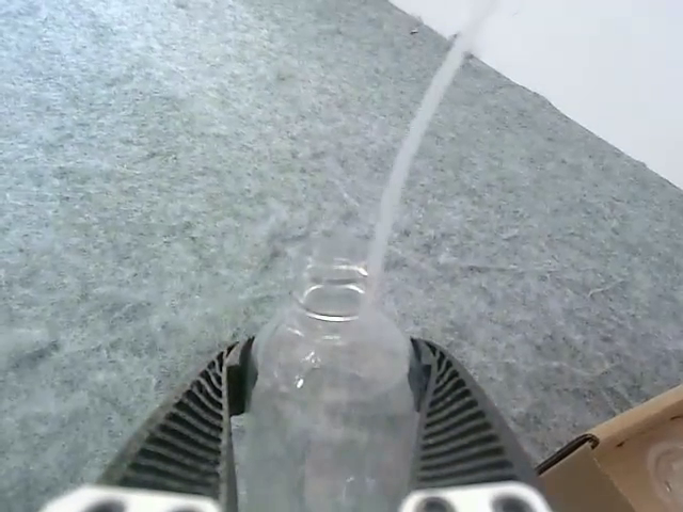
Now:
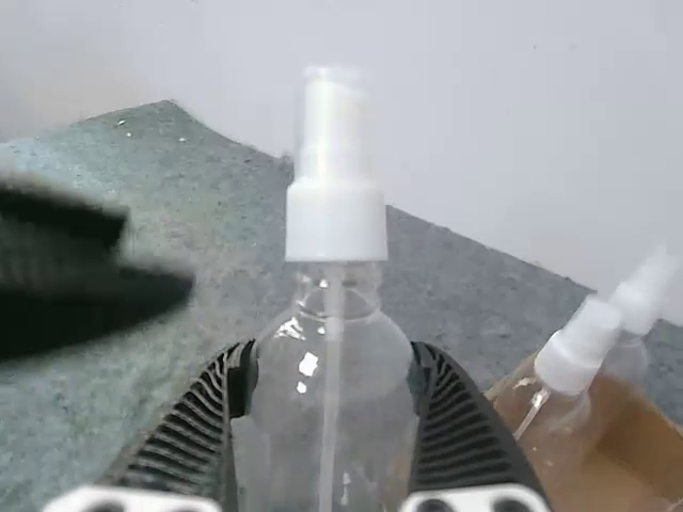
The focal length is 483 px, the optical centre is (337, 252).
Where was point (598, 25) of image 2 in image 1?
out of view
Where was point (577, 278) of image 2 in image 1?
out of view
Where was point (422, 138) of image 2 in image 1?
[648, 40]
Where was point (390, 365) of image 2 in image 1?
moved
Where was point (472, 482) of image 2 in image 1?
on the gripper
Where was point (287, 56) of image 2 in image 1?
out of view
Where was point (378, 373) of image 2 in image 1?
moved
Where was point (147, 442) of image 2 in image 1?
on the gripper
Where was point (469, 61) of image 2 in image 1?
out of view
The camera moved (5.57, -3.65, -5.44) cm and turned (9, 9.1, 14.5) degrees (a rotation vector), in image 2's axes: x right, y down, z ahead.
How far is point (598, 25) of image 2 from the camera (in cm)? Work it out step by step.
Same point in image 1: out of view, so can't triangulate
Estimated depth ≈ 38.7 cm
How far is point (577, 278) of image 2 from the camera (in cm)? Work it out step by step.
Same point in image 1: out of view, so can't triangulate
Estimated depth ≈ 46.9 cm
